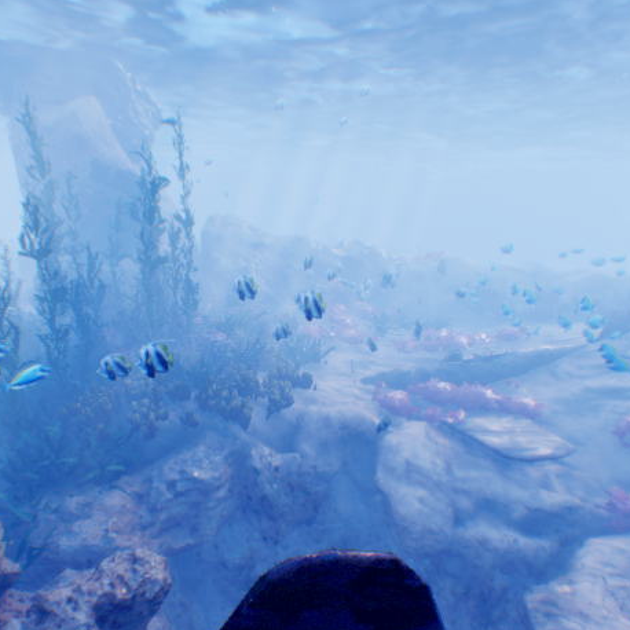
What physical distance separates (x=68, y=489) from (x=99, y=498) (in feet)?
2.17

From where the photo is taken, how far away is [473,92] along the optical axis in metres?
28.4

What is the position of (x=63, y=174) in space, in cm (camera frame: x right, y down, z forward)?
(-1190, -656, 2045)

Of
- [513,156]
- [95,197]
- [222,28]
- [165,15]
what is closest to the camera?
[165,15]

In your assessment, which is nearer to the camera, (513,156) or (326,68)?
(326,68)

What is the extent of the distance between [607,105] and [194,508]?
34610mm

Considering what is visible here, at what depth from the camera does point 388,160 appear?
62088mm

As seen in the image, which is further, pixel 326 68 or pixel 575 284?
pixel 575 284

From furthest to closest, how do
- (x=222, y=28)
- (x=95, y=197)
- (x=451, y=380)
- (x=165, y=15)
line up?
1. (x=95, y=197)
2. (x=222, y=28)
3. (x=165, y=15)
4. (x=451, y=380)

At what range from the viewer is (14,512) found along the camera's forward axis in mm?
7560

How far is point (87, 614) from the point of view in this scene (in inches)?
185

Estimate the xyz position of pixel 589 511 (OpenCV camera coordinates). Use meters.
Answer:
(6.25, 4.56, 10.37)

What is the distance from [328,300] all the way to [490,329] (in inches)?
337

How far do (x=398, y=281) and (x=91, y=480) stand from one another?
23.6 meters

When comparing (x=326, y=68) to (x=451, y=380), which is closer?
(x=451, y=380)

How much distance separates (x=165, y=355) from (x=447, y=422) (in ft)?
31.7

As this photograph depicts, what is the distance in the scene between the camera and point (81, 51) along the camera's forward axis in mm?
21474

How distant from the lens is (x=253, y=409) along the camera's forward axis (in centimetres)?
1201

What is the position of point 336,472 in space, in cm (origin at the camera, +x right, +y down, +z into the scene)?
(56, 447, 1208)

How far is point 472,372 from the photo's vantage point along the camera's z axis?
1609cm

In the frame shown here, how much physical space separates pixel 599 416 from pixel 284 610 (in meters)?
13.4

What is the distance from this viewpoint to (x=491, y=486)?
34.7 feet

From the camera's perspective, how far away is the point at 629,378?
14.4 m
